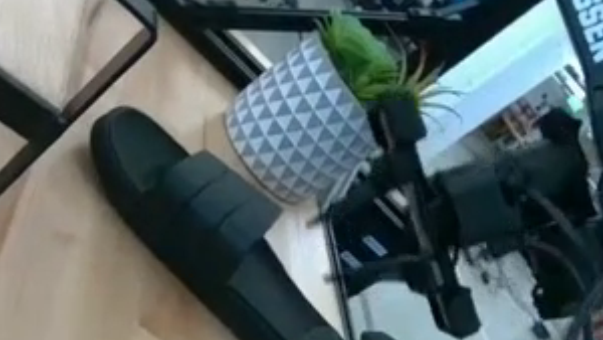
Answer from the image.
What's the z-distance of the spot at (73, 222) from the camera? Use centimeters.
Depth: 35.0 cm.
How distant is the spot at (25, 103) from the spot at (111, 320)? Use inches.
That's roughly 7.8 in.
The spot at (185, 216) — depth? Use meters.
Roughly 0.393 m.
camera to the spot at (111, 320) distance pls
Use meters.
Its depth is about 0.327 m.
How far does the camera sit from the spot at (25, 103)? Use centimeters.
About 15.6 cm from the camera.
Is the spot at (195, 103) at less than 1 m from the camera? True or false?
True.
